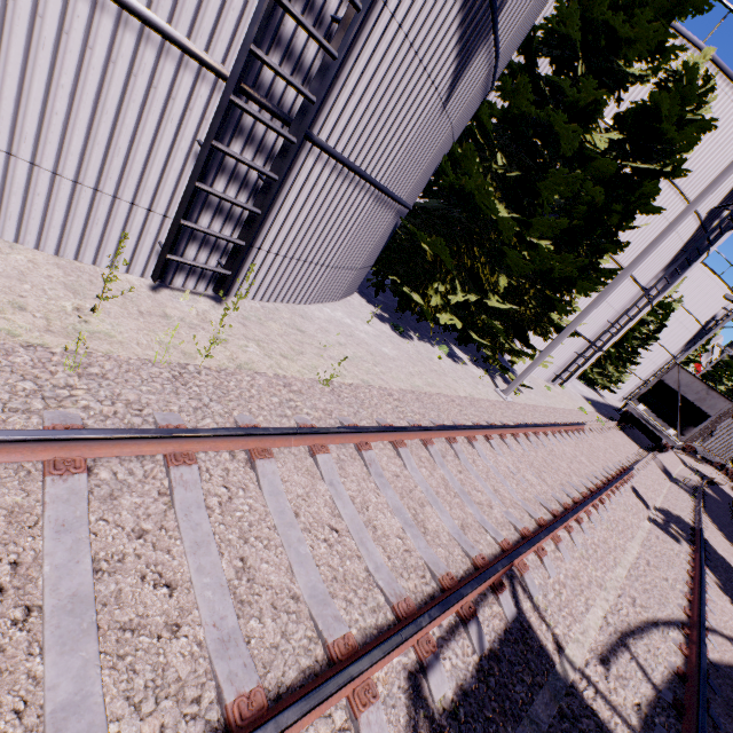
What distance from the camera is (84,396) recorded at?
312cm

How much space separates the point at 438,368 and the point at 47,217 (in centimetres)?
828

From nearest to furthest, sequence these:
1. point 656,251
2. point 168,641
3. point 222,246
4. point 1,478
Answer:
point 168,641 → point 1,478 → point 222,246 → point 656,251

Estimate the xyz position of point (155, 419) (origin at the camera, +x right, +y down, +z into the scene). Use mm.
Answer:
(-1914, 482, 3320)

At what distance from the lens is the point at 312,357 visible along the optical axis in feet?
20.7

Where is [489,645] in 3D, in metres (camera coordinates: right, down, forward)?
(1.22, 2.77, 3.64)

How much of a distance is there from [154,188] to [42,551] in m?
4.12

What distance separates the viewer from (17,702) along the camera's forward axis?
5.66 ft

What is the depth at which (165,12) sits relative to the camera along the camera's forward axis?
359cm

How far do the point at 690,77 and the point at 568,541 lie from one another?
13.4m

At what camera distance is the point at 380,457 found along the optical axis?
4.95 m

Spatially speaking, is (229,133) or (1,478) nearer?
(1,478)

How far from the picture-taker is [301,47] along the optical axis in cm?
435

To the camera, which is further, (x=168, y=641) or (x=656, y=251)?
(x=656, y=251)

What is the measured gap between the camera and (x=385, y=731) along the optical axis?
2488 millimetres

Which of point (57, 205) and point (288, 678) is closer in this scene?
point (288, 678)

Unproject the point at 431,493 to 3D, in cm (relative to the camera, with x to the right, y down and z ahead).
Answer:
(88, 172, 499)

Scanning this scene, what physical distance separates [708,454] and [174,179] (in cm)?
4285

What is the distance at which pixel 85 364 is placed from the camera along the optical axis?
11.4 feet

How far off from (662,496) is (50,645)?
18249mm

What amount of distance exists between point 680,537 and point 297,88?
1426cm

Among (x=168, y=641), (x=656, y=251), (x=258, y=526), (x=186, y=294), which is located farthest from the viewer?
(x=656, y=251)

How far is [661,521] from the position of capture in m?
11.0
